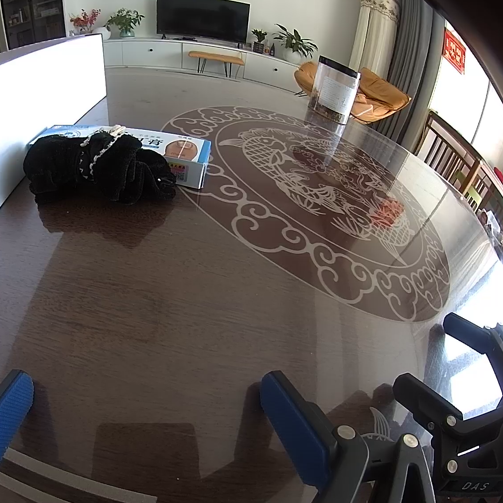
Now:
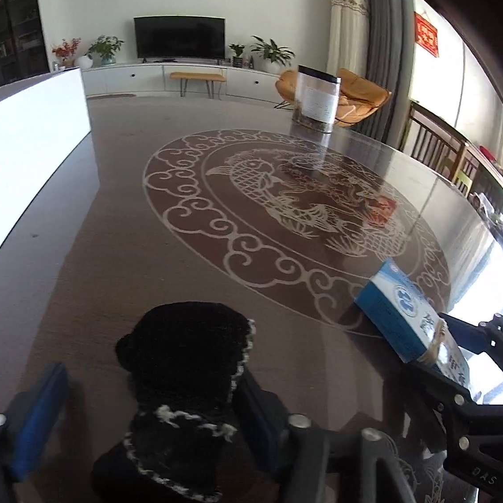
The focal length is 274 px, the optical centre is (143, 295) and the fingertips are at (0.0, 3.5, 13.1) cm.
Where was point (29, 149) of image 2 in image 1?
[43, 105]
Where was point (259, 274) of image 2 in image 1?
[266, 240]
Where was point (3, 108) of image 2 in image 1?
[18, 62]
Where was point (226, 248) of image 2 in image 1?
[234, 212]
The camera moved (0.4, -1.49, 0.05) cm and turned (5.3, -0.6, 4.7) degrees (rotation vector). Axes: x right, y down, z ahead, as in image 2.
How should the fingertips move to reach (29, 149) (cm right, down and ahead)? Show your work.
In image 1: (43, 105)
Lens distortion: too large to triangulate
Depth by eye ≈ 21.6 cm
Right of the camera ≈ -10.7 cm
Down from the camera ≈ -13.9 cm
Offset = (right, down, depth) - fingertips = (-10.7, -13.9, 21.6) - (0.0, 3.5, 13.1) = (-10.7, -17.4, 8.5) cm
If I closed now, would that point be between the fingertips? no
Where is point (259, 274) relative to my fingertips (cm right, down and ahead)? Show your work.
In image 1: (266, 240)
Lens distortion: too large to triangulate
Depth by eye ≈ 17.6 cm
Right of the camera ≈ 8.0 cm
Down from the camera ≈ -1.4 cm
Offset = (right, down, depth) - fingertips = (8.0, -1.4, 17.6) - (0.0, 3.5, 13.1) = (8.0, -4.9, 4.5) cm
If I closed now, would that point be between the fingertips? no
